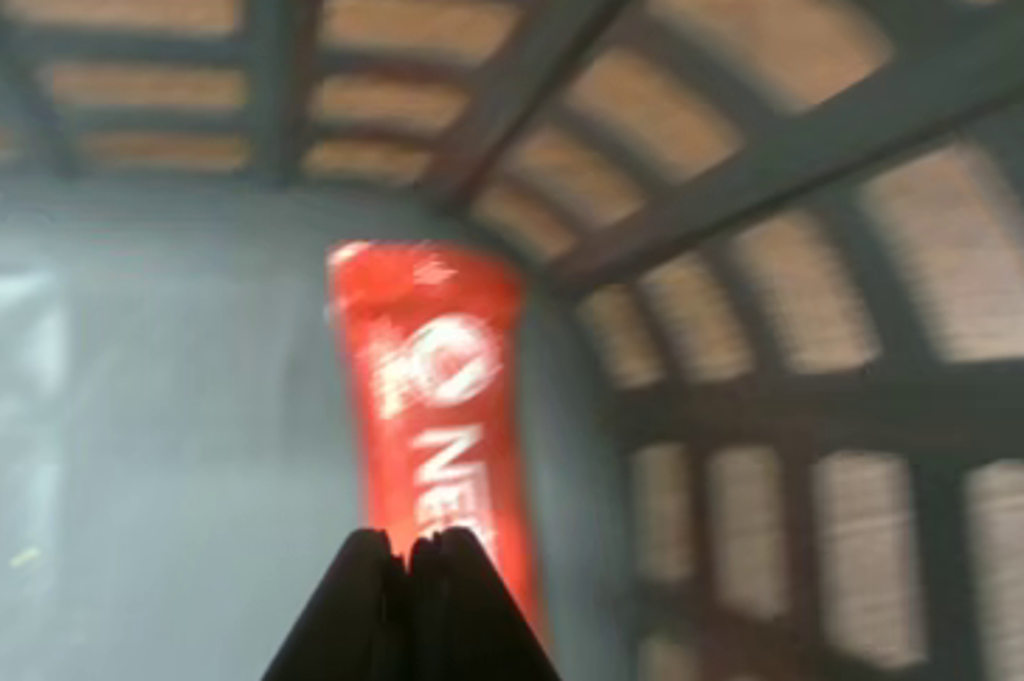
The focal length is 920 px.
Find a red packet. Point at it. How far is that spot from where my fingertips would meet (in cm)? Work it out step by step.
Where the fingertips would meet: at (408, 576), depth ~ 9.5 cm
Red packet: at (434, 406), depth ~ 15.5 cm
Forward = object depth - fingertip depth = 15.5 - 9.5 = 6.0 cm
Right of the fingertips ~ 0.4 cm
Down from the fingertips ~ -0.8 cm
Total distance = sqrt(forward**2 + right**2 + down**2) = sqrt(6.0**2 + 0.4**2 + (-0.8)**2) = 6.1 cm
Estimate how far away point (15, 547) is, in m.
0.152
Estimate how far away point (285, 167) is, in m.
0.147
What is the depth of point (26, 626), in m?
0.151
